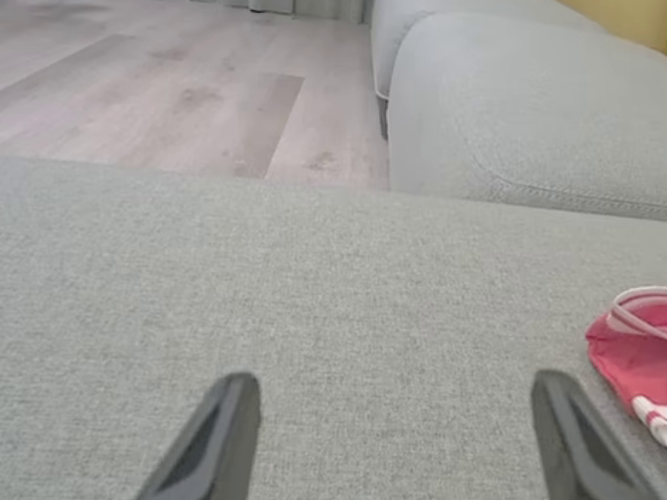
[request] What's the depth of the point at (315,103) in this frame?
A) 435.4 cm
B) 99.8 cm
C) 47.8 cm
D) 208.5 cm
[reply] D
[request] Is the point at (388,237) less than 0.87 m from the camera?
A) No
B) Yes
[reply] B
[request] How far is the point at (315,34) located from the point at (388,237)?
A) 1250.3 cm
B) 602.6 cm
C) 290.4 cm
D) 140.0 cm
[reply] C
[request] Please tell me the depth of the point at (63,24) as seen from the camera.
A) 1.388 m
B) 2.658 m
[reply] B
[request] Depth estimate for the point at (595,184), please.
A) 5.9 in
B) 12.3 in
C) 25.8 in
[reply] C
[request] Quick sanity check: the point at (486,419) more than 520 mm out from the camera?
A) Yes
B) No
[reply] B
